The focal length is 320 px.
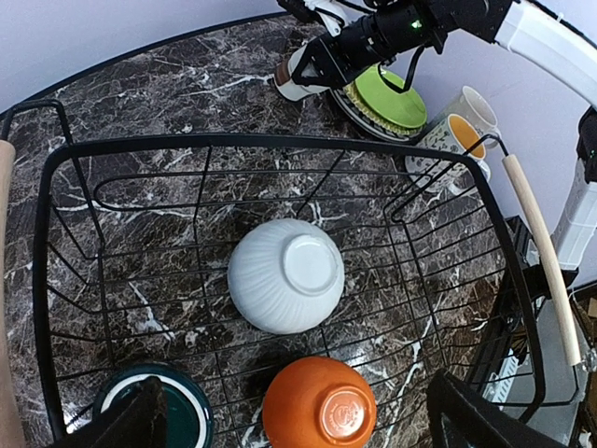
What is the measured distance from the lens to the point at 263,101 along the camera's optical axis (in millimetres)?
457

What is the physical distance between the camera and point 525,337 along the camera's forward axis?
0.49 meters

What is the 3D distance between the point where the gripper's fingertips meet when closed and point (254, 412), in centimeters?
23.8

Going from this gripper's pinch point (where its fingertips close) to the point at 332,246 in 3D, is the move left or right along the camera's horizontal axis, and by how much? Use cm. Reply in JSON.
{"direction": "right", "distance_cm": 3.7}

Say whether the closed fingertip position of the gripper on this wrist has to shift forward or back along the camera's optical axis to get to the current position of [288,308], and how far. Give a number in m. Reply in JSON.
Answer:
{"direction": "forward", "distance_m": 0.177}

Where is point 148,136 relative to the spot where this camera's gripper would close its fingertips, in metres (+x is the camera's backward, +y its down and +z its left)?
(-0.097, -0.111, 0.095)

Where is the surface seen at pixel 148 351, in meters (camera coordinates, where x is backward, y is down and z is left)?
(-0.272, 0.121, 0.136)

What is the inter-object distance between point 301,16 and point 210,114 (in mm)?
178

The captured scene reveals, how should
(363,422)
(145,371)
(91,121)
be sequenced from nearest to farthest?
(145,371) → (363,422) → (91,121)

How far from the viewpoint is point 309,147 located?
24.9cm

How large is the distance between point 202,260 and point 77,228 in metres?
0.14

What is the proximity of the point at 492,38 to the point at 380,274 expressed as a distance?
1.032 ft

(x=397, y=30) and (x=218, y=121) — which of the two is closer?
(x=397, y=30)

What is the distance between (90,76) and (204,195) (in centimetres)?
25.4

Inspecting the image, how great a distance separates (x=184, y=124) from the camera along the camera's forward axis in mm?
388

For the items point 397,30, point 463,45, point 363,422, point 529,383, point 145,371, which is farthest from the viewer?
point 463,45

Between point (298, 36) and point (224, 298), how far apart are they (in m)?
0.53

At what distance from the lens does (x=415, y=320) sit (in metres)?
0.38

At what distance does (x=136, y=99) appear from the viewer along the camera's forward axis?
375 millimetres

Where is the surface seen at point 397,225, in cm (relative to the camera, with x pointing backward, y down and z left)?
(-46.0, 0.0, -16.0)

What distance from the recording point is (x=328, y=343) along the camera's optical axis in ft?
1.14

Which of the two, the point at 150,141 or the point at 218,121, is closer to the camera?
the point at 150,141

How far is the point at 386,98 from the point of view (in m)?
0.52

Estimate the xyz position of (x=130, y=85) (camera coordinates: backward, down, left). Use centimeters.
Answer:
(-37.8, -19.4, 22.3)

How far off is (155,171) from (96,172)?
71mm

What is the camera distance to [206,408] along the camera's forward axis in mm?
181

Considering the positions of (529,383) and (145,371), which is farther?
(529,383)
